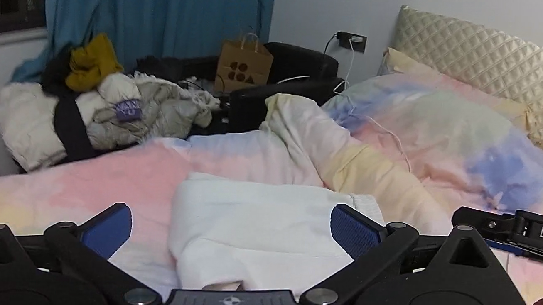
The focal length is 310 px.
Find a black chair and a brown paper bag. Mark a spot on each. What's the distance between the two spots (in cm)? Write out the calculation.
Black chair: pixel (295, 67), depth ~ 177.1 cm
Brown paper bag: pixel (243, 69), depth ~ 178.8 cm
Gap across the image ~ 30.2 cm
Depth gap = 178.8 - 177.1 = 1.7 cm
Total distance = sqrt(gap across the image**2 + depth gap**2) = sqrt(30.2**2 + 1.7**2) = 30.2 cm
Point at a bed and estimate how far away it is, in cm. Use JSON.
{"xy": [20, 208], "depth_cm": 46.1}
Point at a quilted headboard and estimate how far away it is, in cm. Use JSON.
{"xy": [478, 67], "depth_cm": 93.2}
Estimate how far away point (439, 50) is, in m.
1.059
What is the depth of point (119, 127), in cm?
114.9
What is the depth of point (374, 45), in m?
1.492
